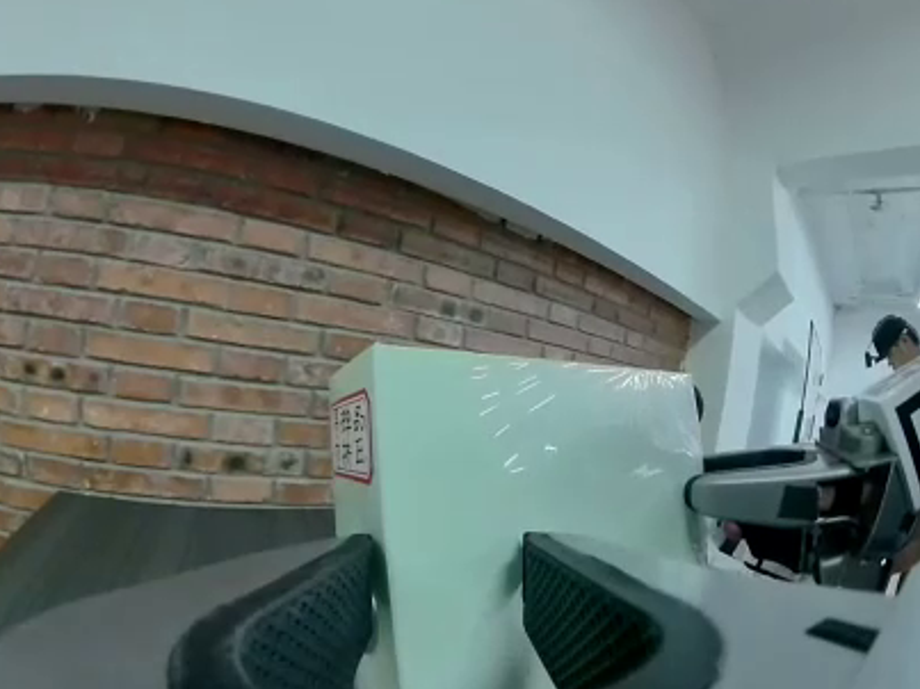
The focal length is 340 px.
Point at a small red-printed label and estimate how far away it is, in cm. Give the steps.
Pixel: (350, 425)
Edges: (351, 395), (351, 477)
Apparent span = 477 - 395 = 82 px
Physical span ≈ 2.9 cm
Depth = focal length × physical span / apparent span = 340 × 2.9 / 82 = 12.0 cm
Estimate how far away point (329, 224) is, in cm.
60.5
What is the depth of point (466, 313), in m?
0.77
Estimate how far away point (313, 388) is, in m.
0.62
